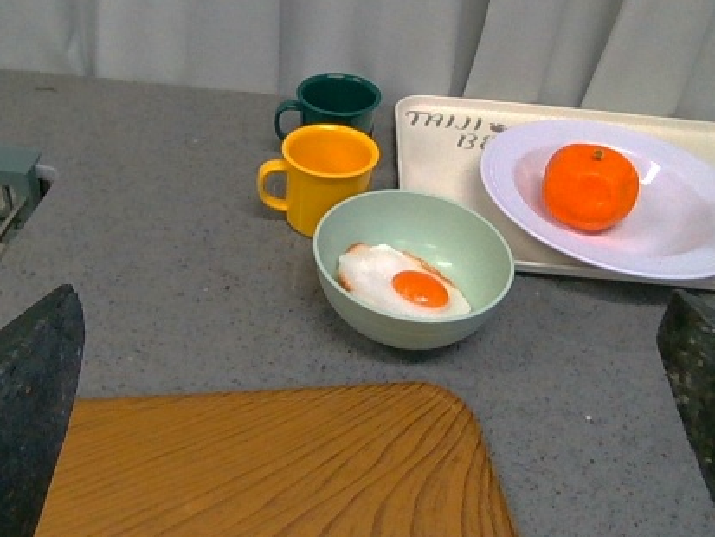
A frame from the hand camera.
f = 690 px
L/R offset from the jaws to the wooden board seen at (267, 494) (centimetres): 2.8 to the left
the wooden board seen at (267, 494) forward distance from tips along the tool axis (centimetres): 15.2
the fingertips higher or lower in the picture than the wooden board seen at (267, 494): higher
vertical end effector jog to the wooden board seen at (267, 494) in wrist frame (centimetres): 25.3 down
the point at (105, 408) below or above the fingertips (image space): below
